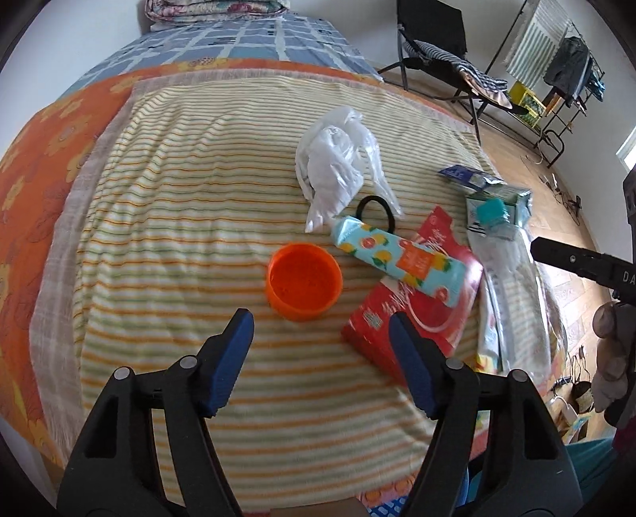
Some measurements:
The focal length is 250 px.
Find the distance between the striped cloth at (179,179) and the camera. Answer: Around 17.8 cm
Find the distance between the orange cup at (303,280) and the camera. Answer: Around 15.2 cm
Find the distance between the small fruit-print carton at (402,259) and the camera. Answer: Around 15.9 cm
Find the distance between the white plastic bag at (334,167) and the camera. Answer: Around 15.8 cm
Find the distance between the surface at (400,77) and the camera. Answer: Around 142.0 cm
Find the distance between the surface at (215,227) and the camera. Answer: Around 16.7 cm
